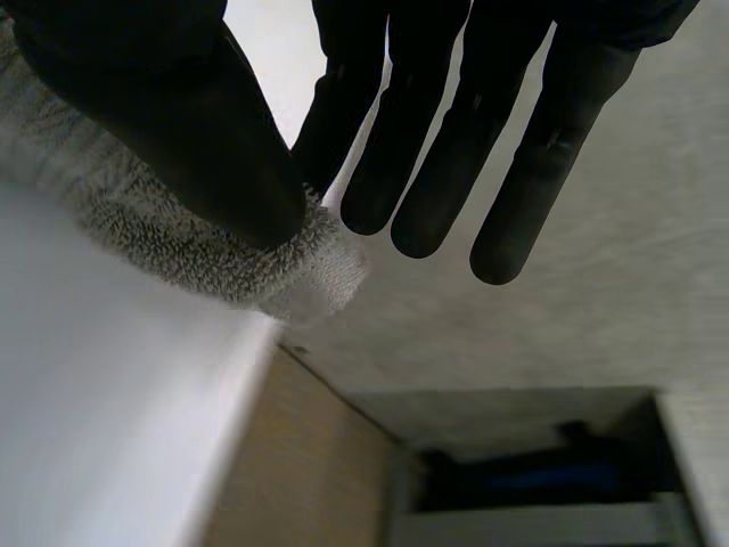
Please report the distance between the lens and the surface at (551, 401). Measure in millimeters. 1169 mm or so.
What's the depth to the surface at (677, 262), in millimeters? It's 816 mm away.
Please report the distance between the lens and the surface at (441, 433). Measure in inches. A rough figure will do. 54 in or so.
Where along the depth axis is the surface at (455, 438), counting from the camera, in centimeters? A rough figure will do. Around 139 cm.
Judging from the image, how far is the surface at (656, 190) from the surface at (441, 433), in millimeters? 941 mm
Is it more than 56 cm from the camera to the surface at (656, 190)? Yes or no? yes
